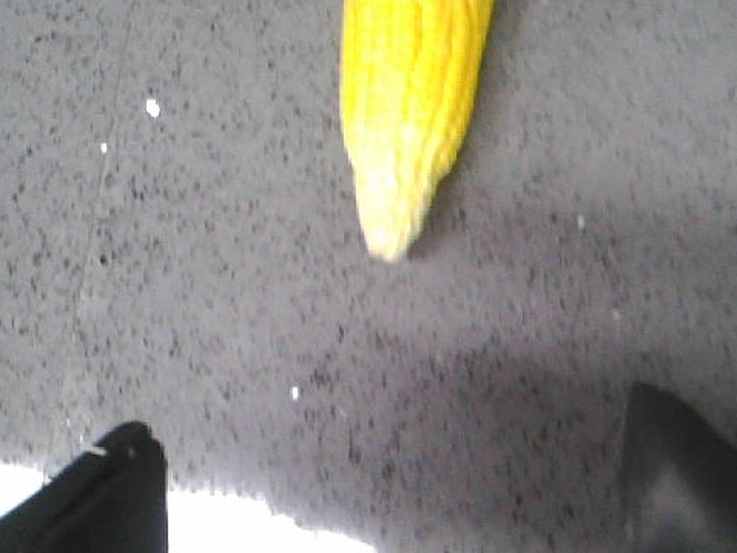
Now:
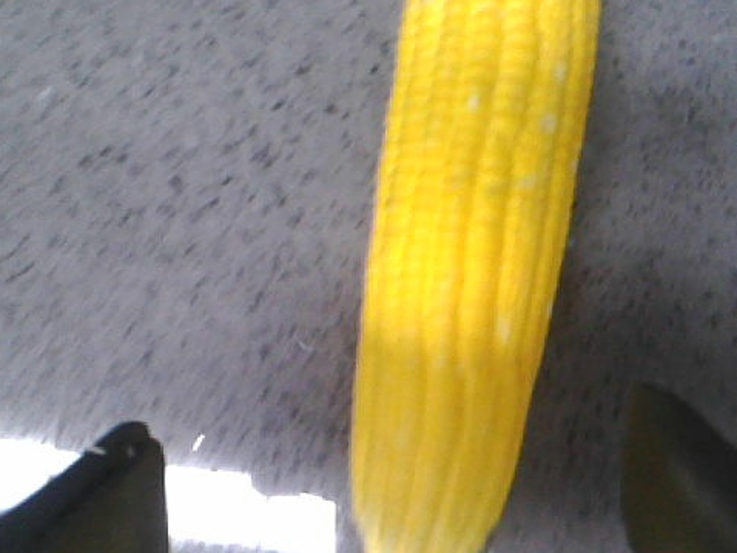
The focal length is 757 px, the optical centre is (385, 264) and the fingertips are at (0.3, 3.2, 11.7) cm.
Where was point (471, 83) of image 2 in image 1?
out of view
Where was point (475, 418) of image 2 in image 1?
[432, 36]
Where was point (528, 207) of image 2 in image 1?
out of view
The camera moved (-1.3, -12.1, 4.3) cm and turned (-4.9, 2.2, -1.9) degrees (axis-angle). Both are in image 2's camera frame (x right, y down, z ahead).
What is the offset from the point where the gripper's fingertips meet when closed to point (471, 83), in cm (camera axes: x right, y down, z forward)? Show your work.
Same point in image 1: out of view, so can't triangulate
Depth by eye ≈ 17.9 cm
Right of the camera = (x − centre x) × depth / focal length = (471 − 385) × 17.9 / 757 = 2.0 cm
Down from the camera = (y − centre y) × depth / focal length = (83 − 264) × 17.9 / 757 = -4.3 cm
Offset = (right, down, depth) − fingertips = (2.0, -4.3, 17.9) − (0.3, 3.2, 11.7) = (1.7, -7.5, 6.2) cm
Between the fingers? no
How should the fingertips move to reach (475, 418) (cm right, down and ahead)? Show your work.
Same point in image 1: (432, 36)
Lens distortion: small
Without the rotation = (432, 36) rotated by (4.9, -2.2, 1.9) degrees = (413, -35)
Parallax in y = -35 − 418 = -453 px
Pixels from centre = -35 − 264 = -299 px
Depth = (focal length × move down − pixels from centre × move ahead) / parallax = (757 × (-12.1) − (-299) × 4.3) / (-453) = (-9159.7 − (-1285.7)) / (-453) = -7874 / (-453) = 17.4 cm
Right of the camera = (x − centre x) × depth / focal length = (475 − 385) × 17.4 / 757 = 2.1 cm
Down from the camera = (y − centre y) × depth / focal length = (418 − 264) × 17.4 / 757 = 3.5 cm
Offset = (right, down, depth) − fingertips = (2.1, 3.5, 17.4) − (0.3, 3.2, 11.7) = (1.8, 0.3, 5.7) cm
Between the fingers? no
